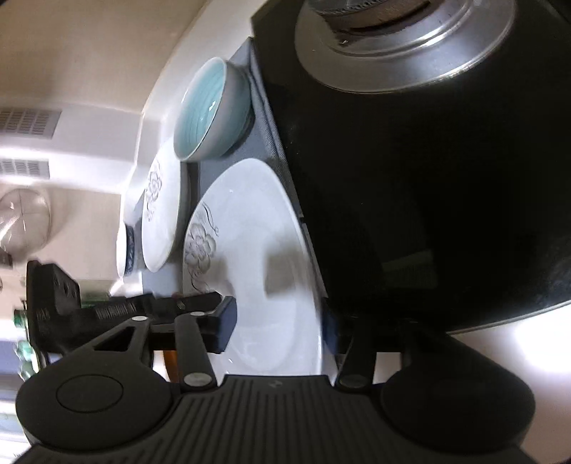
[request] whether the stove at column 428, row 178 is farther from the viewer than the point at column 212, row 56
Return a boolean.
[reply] false
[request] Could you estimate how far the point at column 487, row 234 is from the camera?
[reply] about 95 millimeters
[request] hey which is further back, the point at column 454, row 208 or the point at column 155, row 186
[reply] the point at column 155, row 186
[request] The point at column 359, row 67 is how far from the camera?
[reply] about 147 millimeters
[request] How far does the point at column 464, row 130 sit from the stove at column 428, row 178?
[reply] about 34 millimeters
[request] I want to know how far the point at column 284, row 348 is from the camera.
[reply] about 164 millimeters
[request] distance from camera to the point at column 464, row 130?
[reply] about 101 millimeters
